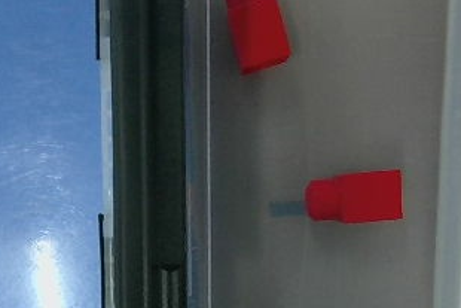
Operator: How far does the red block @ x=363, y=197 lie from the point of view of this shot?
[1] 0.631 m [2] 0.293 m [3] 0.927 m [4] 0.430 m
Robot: [4] 0.430 m
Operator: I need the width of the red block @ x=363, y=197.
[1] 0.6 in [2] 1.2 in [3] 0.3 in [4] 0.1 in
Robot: [2] 1.2 in
